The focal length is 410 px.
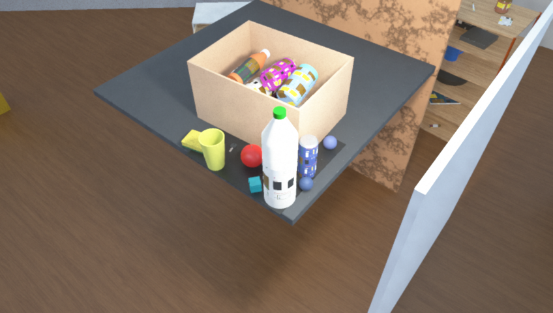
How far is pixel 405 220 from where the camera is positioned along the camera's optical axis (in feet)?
2.543

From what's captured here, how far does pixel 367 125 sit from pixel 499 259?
1056 mm

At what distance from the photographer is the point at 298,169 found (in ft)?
3.855

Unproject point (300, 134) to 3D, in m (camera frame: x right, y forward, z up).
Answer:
(0.068, 1.128, 0.061)

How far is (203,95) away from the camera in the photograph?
1.271 meters

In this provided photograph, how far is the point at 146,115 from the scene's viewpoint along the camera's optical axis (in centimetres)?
138.4

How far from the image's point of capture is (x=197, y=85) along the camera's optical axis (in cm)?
125.7

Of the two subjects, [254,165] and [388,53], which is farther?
[388,53]

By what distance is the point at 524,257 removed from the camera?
1866mm

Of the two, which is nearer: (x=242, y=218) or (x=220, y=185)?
(x=242, y=218)

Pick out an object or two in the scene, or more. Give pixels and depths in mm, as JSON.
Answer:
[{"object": "cube", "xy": [255, 184], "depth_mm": 1128}, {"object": "bottle", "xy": [280, 160], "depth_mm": 970}, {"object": "jar", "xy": [278, 73], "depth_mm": 1238}]

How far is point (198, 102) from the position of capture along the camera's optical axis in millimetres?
1314

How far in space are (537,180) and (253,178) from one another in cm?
179.6

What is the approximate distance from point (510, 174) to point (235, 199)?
1.491 metres

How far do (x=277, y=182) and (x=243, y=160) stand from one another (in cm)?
19.1

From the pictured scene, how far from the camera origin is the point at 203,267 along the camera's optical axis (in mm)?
1846

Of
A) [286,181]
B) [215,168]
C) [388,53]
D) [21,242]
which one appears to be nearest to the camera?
[286,181]

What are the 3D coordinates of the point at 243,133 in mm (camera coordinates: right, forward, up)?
(-103, 1269, 72)
